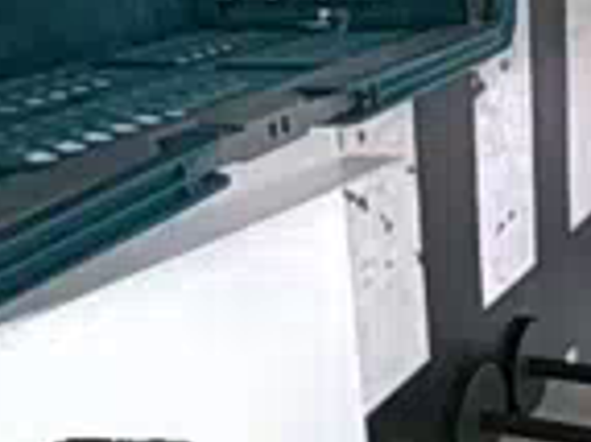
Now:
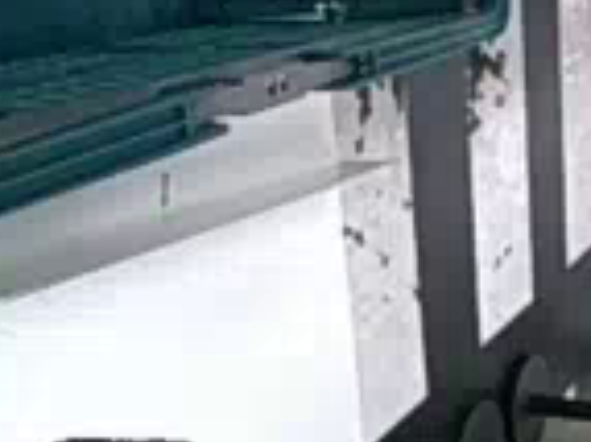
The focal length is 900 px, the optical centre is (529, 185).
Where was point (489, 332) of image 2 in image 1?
[491, 296]
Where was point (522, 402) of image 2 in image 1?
[523, 366]
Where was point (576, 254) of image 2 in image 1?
[578, 220]
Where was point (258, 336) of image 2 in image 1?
[261, 335]
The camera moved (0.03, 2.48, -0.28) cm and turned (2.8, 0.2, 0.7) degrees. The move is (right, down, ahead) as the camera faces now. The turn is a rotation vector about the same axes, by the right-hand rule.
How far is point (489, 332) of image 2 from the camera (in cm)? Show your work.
In image 1: (491, 296)
Lens distortion: small
With the camera's turn undone = (491, 296) rotated by (-2.8, -0.2, -0.7) degrees = (489, 341)
Shift in y = 341 − 332 = 9 px, too small to triangulate
Depth ≈ 261.6 cm
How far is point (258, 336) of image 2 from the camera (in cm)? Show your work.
In image 1: (261, 335)
Lens distortion: small
With the camera's turn undone = (261, 335) rotated by (-2.8, -0.2, -0.7) degrees = (257, 384)
Shift in y = 384 − 336 = 48 px
Pixels from centre = 384 − 185 = 199 px
Depth = (focal length × move down − pixels from centre × move ahead) / shift = (900 × 2.48 − 199 × (-0.28)) / 48 = (2232 − (-55.72)) / 48 = 2287.72 / 48 = 47.7 cm
